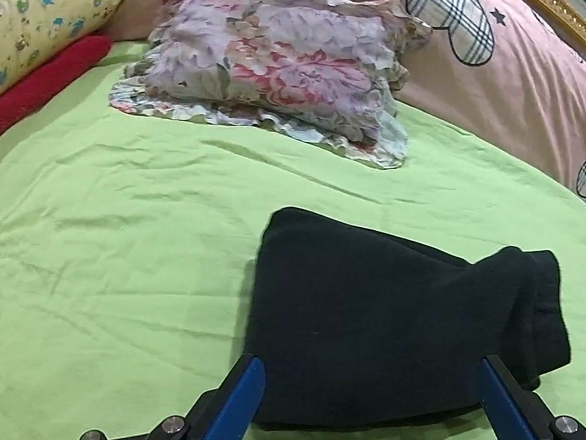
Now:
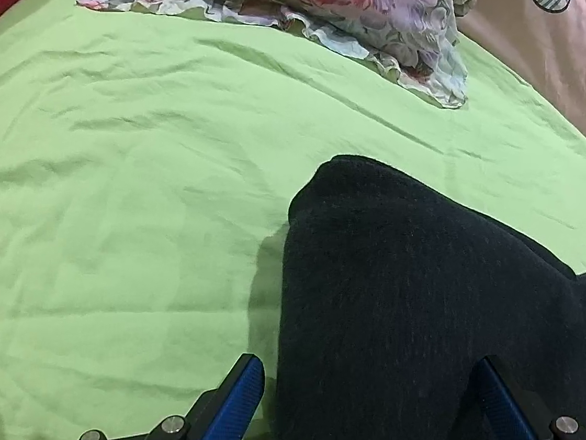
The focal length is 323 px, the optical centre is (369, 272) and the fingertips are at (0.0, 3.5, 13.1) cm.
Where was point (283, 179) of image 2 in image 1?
[260, 228]
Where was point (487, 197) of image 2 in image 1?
[414, 230]
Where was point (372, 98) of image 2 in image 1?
[324, 171]
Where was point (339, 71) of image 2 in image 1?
[300, 154]
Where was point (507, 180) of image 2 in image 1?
[435, 216]
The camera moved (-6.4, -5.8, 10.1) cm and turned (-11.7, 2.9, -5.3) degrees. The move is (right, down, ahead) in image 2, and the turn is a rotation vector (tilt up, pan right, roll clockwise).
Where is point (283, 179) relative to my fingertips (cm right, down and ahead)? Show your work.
In image 1: (260, 228)
Lens distortion: too large to triangulate
Depth by eye: about 17.2 cm
Right of the camera: about -4.8 cm
Down from the camera: about -5.2 cm
From the fingertips = (right, down, depth) - fingertips = (-4.8, -5.2, 17.2) - (0.0, 3.5, 13.1) = (-4.8, -8.7, 4.1) cm
Between the fingers? no
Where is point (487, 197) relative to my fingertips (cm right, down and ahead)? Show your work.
In image 1: (414, 230)
Lens distortion: too large to triangulate
Depth by eye: about 27.9 cm
Right of the camera: about 10.9 cm
Down from the camera: about -7.0 cm
From the fingertips = (right, down, depth) - fingertips = (10.9, -7.0, 27.9) - (0.0, 3.5, 13.1) = (10.9, -10.5, 14.8) cm
Between the fingers? no
